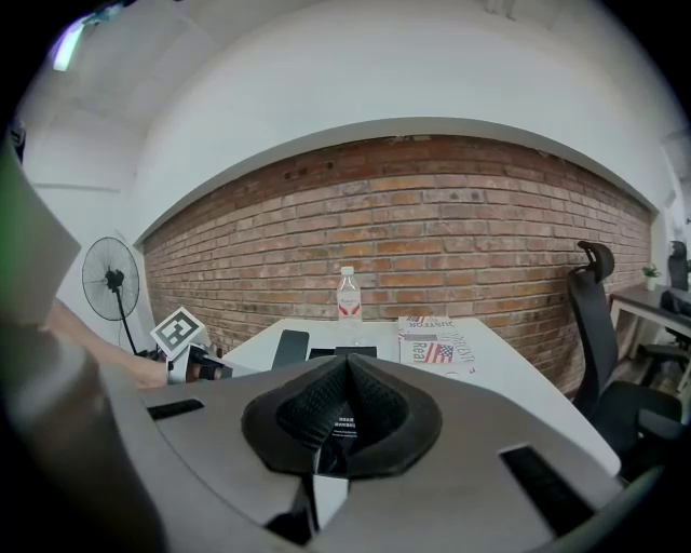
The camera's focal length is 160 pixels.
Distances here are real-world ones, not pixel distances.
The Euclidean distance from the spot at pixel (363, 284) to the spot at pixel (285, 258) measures 14 inches.
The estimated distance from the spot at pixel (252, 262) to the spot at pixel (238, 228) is 8 inches.
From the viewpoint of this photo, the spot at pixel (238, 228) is 28 inches away.
